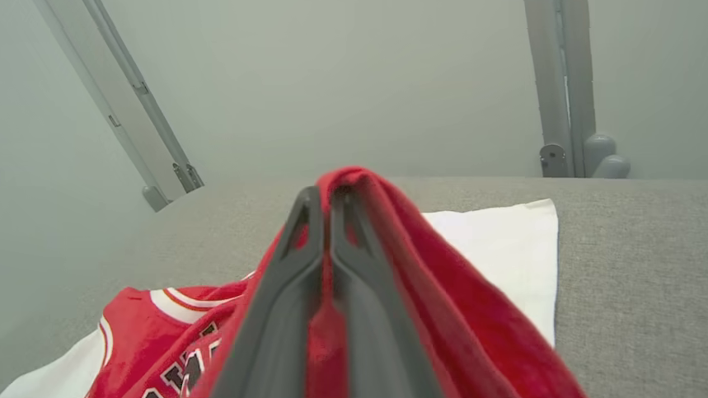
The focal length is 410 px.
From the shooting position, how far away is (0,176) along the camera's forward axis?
0.805m

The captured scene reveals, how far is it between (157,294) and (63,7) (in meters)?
0.994

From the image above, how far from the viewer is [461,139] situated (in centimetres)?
72.0

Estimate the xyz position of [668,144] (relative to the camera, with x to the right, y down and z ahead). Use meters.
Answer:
(0.431, -0.076, 0.589)

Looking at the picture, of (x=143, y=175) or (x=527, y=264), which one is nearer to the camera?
(x=527, y=264)

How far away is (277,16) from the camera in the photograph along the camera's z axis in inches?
29.23

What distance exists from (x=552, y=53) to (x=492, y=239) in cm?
39.3

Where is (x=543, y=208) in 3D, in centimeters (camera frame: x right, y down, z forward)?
(14.3, 0.6, 32.5)

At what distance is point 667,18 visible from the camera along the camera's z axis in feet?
1.640

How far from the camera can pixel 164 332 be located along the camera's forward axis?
30.0 centimetres

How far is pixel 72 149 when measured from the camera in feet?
3.071

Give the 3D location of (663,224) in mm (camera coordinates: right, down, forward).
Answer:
(207, 17, 291)

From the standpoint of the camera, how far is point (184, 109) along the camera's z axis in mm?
1052

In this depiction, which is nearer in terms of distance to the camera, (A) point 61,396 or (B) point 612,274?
(B) point 612,274

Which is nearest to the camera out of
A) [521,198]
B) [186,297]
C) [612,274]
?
[612,274]

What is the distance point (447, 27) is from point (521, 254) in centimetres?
44.0

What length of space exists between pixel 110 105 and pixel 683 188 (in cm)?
116.7

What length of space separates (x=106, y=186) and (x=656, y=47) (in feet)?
3.782

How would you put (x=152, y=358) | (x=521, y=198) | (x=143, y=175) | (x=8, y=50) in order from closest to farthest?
1. (x=152, y=358)
2. (x=521, y=198)
3. (x=8, y=50)
4. (x=143, y=175)

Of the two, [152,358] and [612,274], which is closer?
[612,274]

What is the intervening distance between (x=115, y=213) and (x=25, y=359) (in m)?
0.733

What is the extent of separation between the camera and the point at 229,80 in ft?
2.970

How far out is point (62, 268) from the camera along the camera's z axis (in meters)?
0.920
